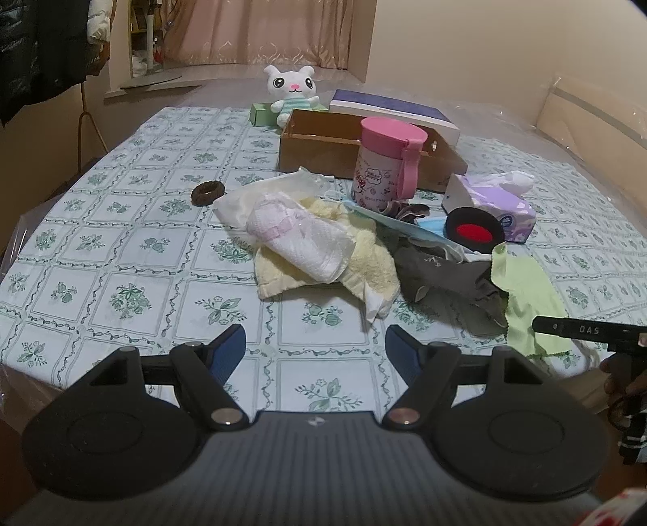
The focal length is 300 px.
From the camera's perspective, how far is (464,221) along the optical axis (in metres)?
0.379

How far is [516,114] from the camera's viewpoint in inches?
57.79

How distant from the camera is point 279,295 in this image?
0.308 metres

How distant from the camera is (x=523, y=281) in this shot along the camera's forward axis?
1.159 feet

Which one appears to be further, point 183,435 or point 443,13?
point 443,13

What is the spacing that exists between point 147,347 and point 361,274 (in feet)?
0.730

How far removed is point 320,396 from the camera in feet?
0.757

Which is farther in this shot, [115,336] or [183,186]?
[183,186]

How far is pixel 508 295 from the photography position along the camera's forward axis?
296mm

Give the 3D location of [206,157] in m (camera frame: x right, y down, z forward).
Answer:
(-0.211, -0.191, 0.535)

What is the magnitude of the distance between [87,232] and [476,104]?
1.856 metres

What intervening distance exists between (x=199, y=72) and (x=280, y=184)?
169.3 cm

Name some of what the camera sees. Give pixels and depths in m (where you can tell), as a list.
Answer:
- light green cloth [526, 300]: 0.327 m
- purple tissue pack [493, 202]: 0.386 m
- white plush cat [291, 91]: 0.637 m
- yellow towel [375, 266]: 0.309 m
- table [121, 283]: 0.286 m
- blue face mask [430, 226]

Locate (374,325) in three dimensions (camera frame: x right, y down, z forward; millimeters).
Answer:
(58, 68, 291)

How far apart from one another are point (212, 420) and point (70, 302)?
32.2cm

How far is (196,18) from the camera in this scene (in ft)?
5.157

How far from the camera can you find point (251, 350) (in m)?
0.256

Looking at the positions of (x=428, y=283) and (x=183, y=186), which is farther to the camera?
(x=183, y=186)
